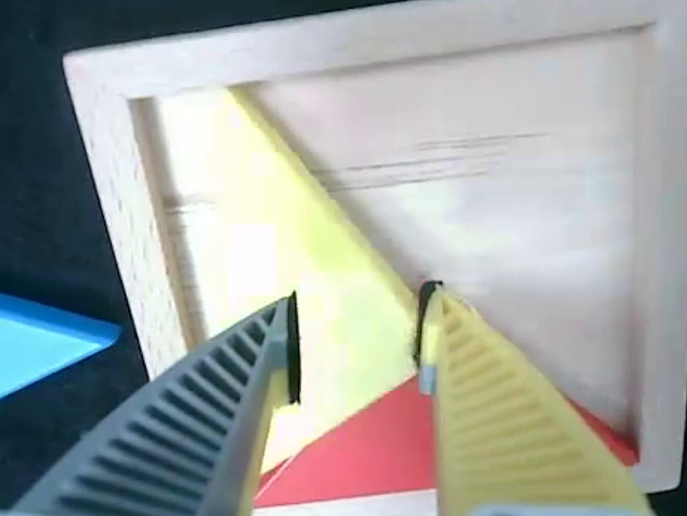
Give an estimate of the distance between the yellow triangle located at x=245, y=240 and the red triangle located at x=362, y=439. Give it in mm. 55 mm
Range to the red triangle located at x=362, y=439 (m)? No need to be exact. 0.16 m
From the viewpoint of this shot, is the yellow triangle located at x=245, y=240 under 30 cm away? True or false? True
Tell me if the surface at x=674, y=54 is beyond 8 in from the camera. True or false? False
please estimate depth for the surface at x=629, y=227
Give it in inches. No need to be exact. 5 in
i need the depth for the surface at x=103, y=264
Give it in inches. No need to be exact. 6 in
